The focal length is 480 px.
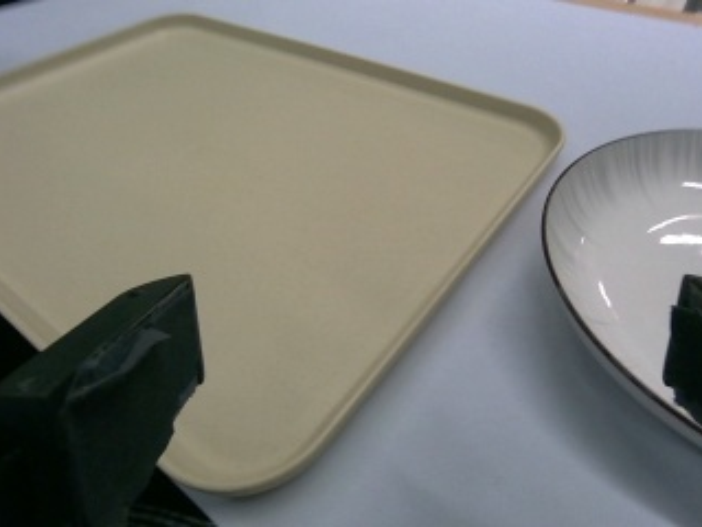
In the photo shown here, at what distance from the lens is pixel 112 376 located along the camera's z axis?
0.213 feet

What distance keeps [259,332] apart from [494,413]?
0.10m

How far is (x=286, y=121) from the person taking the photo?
0.31 meters

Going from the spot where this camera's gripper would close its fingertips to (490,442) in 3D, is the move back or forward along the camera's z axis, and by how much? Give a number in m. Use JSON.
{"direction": "forward", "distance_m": 0.048}

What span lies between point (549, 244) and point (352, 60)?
0.779 feet

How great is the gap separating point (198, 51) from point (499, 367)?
360 mm

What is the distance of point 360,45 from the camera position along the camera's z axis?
398mm

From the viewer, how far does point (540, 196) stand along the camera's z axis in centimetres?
24.5

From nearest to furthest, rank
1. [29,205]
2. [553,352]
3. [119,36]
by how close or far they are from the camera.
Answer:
1. [553,352]
2. [29,205]
3. [119,36]

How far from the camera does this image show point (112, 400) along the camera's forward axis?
65 millimetres

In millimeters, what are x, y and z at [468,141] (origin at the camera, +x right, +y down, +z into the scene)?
(70, -73, 280)

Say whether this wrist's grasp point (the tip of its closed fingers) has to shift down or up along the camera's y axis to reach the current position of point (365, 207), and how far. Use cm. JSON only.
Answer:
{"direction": "up", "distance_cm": 3.5}

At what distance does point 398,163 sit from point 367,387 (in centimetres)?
14.5

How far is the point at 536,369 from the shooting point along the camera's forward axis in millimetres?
176

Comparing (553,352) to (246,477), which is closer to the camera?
(246,477)

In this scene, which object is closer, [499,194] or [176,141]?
[499,194]

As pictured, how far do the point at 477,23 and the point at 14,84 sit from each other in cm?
37.6

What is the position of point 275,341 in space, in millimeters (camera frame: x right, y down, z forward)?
(-30, 31, 192)

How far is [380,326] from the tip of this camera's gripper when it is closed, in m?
0.08

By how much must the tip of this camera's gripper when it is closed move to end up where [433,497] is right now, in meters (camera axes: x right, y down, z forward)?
(0.008, 0.068, 0.038)

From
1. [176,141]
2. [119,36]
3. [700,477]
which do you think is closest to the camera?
[700,477]

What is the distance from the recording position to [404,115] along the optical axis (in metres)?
0.31

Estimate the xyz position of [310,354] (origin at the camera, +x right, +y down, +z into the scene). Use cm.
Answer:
(-1.5, 3.5, 18.7)

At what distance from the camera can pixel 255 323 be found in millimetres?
200

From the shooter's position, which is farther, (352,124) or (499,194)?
(352,124)

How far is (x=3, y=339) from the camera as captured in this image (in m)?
0.20

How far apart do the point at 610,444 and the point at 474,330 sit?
63 mm
